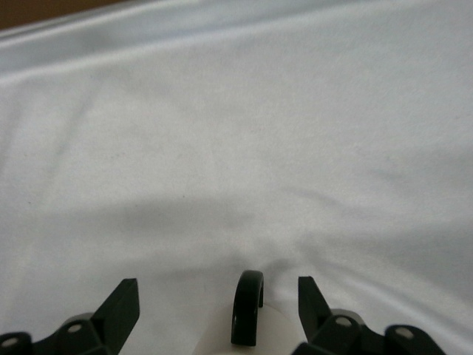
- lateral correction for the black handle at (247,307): Right
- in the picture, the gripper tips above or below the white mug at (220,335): Above
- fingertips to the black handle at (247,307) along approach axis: 3.6 centimeters
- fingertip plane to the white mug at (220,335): 6.3 centimeters
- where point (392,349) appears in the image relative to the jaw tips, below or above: Below
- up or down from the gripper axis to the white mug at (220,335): Down
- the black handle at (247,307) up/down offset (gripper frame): Down: 3.6 centimeters
